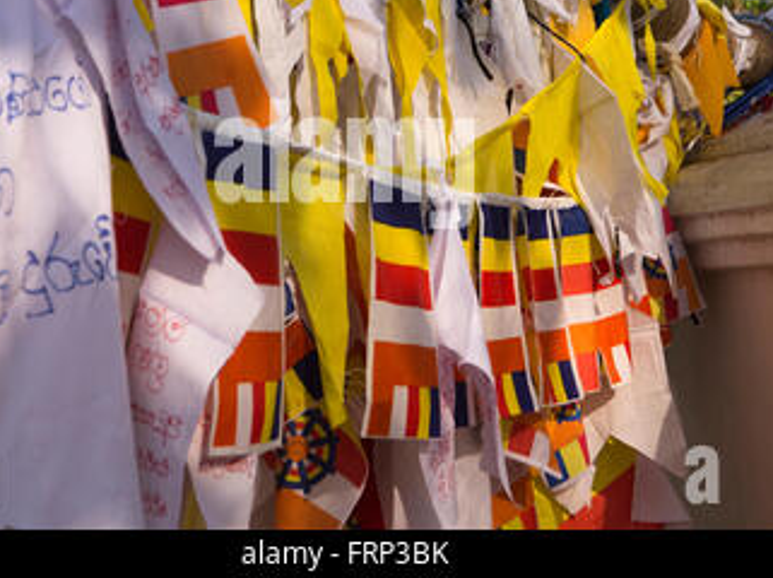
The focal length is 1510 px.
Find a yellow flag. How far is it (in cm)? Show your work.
Pixel: (321, 268)
Edges: (309, 160), (338, 425)
Size in the image = √((338 − 309)² + (425 − 160)²) = 267 px
Real size ≈ 24.3 cm
Distance = focal length × real size / size in the image = 1510 × 24.3 / 267 = 137.4 cm
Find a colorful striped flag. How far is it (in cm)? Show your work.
Pixel: (263, 263)
Edges: (244, 138), (254, 449)
Size in the image = √((254 − 244)² + (449 − 138)²) = 311 px
Real size ≈ 26.7 cm
Distance = focal length × real size / size in the image = 1510 × 26.7 / 311 = 129.6 cm
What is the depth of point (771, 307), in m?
1.96
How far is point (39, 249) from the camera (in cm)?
114.4
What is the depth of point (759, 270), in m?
1.99
